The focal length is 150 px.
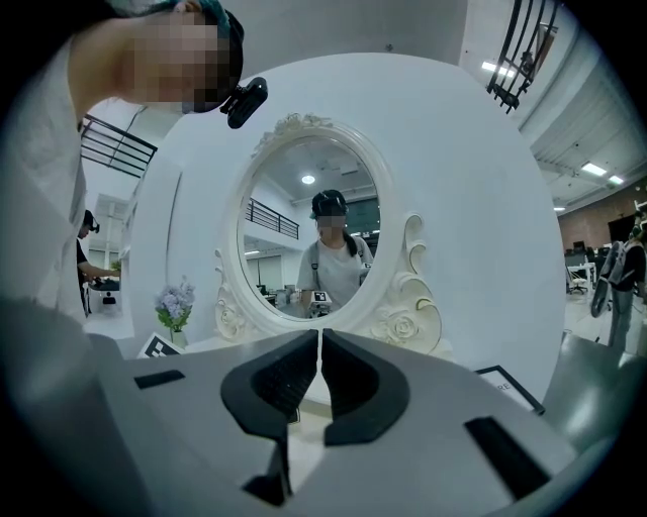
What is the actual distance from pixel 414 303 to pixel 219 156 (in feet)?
3.318

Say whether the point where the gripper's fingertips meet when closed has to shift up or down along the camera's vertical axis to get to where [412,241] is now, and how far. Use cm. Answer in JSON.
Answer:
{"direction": "up", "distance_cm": 8.1}

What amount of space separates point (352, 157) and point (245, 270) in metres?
0.472

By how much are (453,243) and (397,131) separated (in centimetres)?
34.0

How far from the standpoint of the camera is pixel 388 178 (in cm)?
31.5

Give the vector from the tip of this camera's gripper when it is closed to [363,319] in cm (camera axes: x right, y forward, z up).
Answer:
(8.8, 20.0, -8.4)

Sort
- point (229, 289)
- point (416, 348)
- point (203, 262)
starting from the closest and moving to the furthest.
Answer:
1. point (416, 348)
2. point (229, 289)
3. point (203, 262)

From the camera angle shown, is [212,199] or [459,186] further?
[212,199]

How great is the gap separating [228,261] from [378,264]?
0.441m

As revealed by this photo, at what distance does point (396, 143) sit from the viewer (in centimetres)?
34.0

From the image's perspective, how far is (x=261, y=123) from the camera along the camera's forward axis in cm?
54.2

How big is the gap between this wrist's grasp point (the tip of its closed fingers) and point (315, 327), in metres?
0.255

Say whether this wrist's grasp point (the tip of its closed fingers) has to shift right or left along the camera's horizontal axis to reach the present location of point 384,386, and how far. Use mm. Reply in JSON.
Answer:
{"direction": "right", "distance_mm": 29}

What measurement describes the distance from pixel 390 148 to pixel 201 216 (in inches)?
31.69

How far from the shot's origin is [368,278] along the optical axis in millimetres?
310

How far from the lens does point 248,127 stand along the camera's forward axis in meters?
0.572

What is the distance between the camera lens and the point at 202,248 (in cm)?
56.4

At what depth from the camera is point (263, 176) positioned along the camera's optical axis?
19.88 inches

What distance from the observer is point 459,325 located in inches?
10.91

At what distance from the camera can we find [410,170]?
32.7 centimetres

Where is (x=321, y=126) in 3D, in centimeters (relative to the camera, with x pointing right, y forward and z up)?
(-1.0, 38.0, 38.6)

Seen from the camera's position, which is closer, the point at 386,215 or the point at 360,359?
the point at 360,359

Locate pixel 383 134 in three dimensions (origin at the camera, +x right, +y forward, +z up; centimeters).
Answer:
(16.4, 34.9, 33.9)

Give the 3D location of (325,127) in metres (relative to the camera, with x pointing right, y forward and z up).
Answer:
(-0.001, 0.377, 0.379)

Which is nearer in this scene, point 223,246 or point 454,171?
point 454,171

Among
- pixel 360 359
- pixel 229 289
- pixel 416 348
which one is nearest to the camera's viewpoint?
pixel 360 359

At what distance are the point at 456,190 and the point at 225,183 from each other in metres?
0.817
